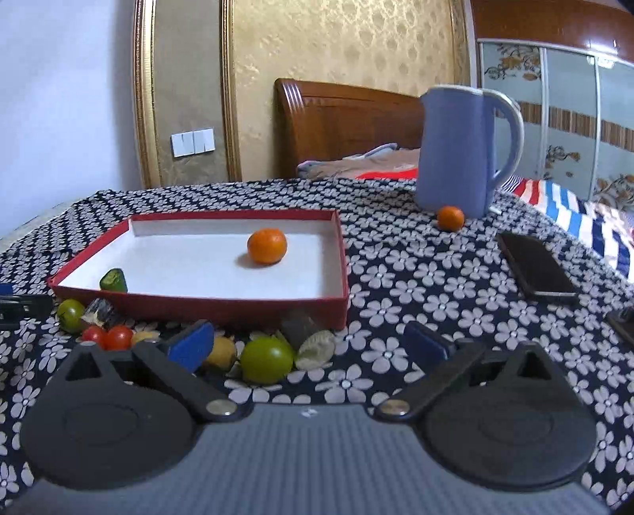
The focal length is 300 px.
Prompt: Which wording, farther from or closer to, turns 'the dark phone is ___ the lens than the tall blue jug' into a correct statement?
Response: closer to

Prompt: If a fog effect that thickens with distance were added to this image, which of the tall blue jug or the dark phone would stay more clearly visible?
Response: the dark phone

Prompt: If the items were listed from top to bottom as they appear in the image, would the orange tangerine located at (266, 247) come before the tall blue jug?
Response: no

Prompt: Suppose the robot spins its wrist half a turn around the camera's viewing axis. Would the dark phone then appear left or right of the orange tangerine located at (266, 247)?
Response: left

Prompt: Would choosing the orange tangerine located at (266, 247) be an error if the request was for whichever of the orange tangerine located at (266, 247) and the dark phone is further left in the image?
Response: no

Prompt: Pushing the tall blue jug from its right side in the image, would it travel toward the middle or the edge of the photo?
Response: the middle

